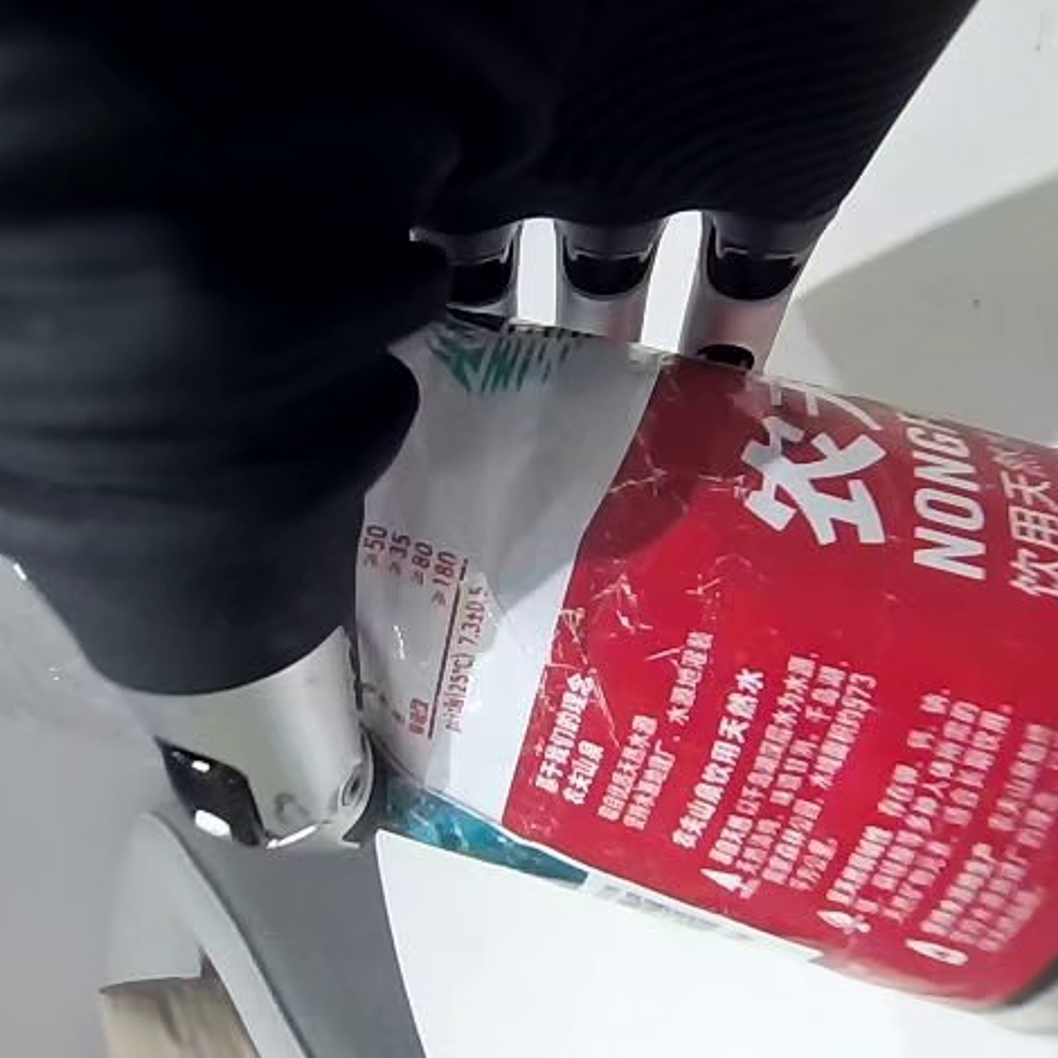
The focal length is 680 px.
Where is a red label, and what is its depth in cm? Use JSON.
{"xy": [861, 696], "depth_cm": 7.7}
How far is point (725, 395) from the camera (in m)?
0.09
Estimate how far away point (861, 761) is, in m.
0.08
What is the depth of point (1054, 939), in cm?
7.8
